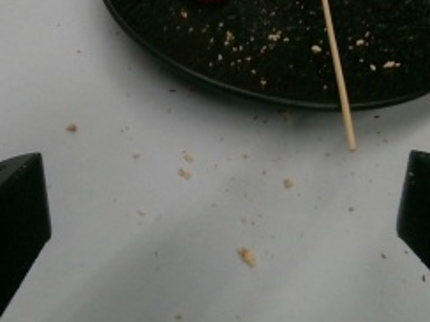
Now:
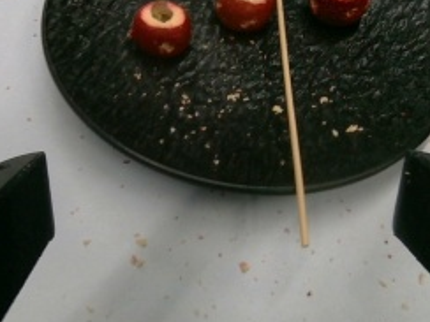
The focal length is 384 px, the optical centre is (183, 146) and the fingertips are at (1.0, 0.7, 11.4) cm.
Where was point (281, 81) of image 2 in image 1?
[319, 25]
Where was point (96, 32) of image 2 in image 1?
out of view
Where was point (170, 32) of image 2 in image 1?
out of view
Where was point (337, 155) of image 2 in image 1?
[376, 83]
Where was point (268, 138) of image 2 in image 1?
[309, 70]
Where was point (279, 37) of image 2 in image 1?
out of view
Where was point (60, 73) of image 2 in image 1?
[114, 2]
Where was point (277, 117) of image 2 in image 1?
[316, 54]
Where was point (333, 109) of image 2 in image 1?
[370, 50]
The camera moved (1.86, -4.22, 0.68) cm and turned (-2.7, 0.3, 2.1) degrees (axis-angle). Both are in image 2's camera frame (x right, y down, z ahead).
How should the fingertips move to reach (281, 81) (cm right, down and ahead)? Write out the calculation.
Same point in image 1: (319, 25)
Lens distortion: small
Corrected for the turn = (319, 25) rotated by (2.7, -0.3, -2.1) degrees = (314, 0)
Parallax in y = 0 - 81 = -81 px
Pixels from centre = 0 - 146 = -146 px
Depth = (focal length × move down - pixels from centre × move ahead) / parallax = (384 × (-4.22) - (-146) × 0.68) / (-81) = (-1620.48 - (-99.28)) / (-81) = -1521.2 / (-81) = 18.8 cm
Right of the camera = (x - centre x) × depth / focal length = (281 - 183) × 18.8 / 384 = 4.8 cm
Down from the camera = (y - centre y) × depth / focal length = (81 - 146) × 18.8 / 384 = -3.2 cm
Offset = (right, down, depth) - fingertips = (4.8, -3.2, 18.8) - (1.0, 0.7, 11.4) = (3.8, -3.9, 7.4) cm
Is that point where the fingertips would close? no
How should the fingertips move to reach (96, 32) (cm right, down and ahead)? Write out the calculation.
Same point in image 1: out of view, so can't triangulate
Depth ≈ 19.5 cm
Right of the camera = (x - centre x) × depth / focal length = (96 - 183) × 19.5 / 384 = -4.4 cm
Down from the camera = (y - centre y) × depth / focal length = (32 - 146) × 19.5 / 384 = -5.8 cm
Offset = (right, down, depth) - fingertips = (-4.4, -5.8, 19.5) - (1.0, 0.7, 11.4) = (-5.4, -6.5, 8.1) cm
Is that point where the fingertips would close? no
